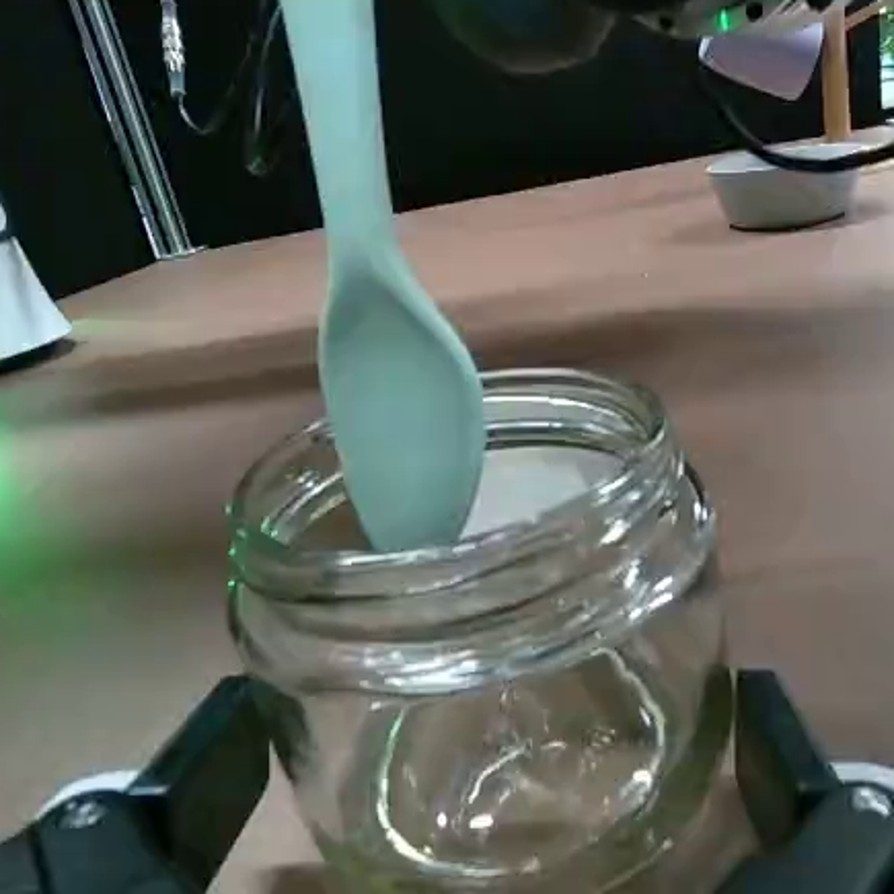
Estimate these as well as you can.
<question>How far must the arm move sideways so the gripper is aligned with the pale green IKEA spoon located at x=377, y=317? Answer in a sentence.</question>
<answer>The sideways correction needed to align the end effector with the pale green IKEA spoon located at x=377, y=317 is 1.9 centimetres to the left.</answer>
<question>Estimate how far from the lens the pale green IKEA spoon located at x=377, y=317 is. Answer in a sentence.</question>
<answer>The depth of the pale green IKEA spoon located at x=377, y=317 is 12.8 centimetres.</answer>
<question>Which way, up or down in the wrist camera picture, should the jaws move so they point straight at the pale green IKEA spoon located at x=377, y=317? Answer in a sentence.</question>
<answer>In my own camera frame, to point at the pale green IKEA spoon located at x=377, y=317 I have to go up.</answer>
